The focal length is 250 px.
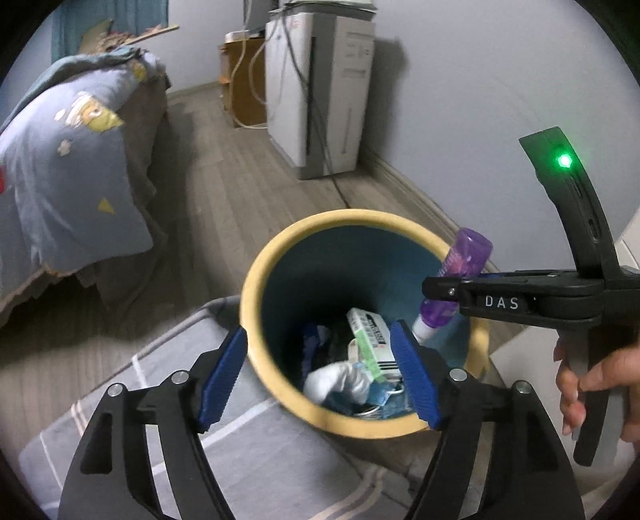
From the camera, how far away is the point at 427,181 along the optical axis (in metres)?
0.657

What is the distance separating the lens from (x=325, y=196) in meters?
0.762

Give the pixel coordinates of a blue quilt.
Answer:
(68, 168)

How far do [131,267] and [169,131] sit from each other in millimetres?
1202

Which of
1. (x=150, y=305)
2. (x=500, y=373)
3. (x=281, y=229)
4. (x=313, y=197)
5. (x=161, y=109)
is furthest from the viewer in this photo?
(x=161, y=109)

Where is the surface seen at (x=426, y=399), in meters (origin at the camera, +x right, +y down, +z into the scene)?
(0.038, 0.048, 0.072)

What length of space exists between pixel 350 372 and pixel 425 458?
0.266m

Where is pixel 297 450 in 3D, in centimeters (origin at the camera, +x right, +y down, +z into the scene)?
(-1.9, 15.9, 16.6)

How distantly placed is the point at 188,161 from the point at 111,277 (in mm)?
690

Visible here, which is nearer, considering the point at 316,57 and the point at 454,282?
the point at 454,282

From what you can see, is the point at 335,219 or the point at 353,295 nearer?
the point at 335,219

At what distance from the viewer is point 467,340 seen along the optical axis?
22.3cm

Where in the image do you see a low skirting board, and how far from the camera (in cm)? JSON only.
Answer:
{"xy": [404, 180], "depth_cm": 72.9}

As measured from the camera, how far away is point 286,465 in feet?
0.514

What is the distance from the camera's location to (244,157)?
2.984 feet

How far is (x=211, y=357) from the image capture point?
87 mm

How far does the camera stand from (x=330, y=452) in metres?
0.167

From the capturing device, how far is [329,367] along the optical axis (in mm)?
314

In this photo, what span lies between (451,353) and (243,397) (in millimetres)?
232
